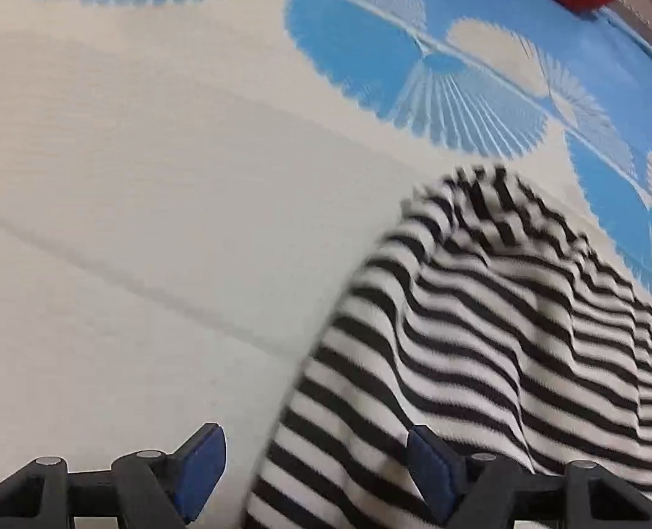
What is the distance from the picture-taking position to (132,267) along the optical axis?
0.21 meters

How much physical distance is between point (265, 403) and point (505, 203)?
0.17m

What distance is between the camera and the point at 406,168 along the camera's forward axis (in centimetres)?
29.9

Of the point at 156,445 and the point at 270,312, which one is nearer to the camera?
the point at 156,445

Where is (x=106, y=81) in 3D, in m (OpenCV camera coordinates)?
(-0.138, -0.121, 0.253)

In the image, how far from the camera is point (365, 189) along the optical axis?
0.912ft

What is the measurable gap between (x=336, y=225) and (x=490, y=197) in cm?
9.0

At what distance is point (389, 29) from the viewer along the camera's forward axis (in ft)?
1.23

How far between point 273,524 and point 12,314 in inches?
6.05

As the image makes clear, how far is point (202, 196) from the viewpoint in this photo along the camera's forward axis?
238 millimetres

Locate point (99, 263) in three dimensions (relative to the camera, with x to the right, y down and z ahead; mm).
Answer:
(-109, -3, 204)

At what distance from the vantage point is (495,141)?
0.35 meters

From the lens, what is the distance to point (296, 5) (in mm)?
350

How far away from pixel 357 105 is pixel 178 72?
12.5 cm

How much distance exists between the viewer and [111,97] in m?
0.25

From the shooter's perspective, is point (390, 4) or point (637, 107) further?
point (637, 107)

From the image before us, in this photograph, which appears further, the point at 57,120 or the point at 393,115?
the point at 393,115
